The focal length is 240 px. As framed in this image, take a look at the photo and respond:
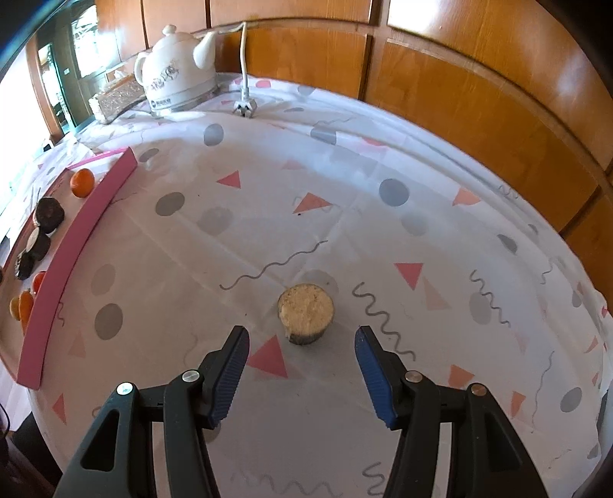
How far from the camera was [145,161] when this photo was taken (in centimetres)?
24.0

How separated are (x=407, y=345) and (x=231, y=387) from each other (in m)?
0.121

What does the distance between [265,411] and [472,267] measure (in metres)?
0.212

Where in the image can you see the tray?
[77,238]

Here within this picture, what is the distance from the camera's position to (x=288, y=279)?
0.554ft

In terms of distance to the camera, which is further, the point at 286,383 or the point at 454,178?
the point at 454,178

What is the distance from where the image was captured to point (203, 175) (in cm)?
21.9

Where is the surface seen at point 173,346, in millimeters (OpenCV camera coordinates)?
(-86, 53, 136)

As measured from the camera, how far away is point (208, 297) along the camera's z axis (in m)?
0.156

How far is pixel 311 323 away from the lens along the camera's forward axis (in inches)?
4.95

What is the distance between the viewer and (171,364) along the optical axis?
13.0 cm

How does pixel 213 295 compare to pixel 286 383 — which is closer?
pixel 286 383

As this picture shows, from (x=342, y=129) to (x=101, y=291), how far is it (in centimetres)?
32.3

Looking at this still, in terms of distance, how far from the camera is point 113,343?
0.129 metres

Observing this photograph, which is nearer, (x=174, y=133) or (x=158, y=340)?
(x=158, y=340)

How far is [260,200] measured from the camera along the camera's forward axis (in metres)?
0.206

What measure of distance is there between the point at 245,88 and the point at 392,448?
42.3cm

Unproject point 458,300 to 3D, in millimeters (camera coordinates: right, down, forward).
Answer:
(133, 28, 166)
